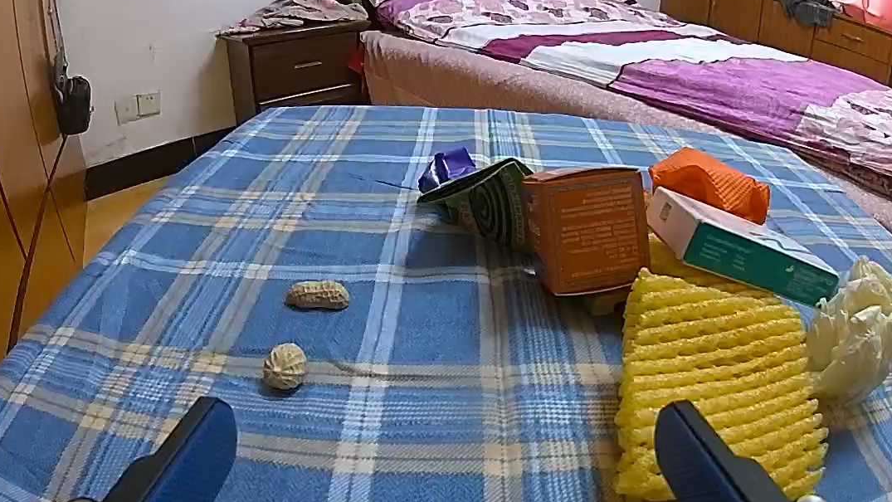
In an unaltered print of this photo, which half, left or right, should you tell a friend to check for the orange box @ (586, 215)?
Right.

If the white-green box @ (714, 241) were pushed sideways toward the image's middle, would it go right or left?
Left.

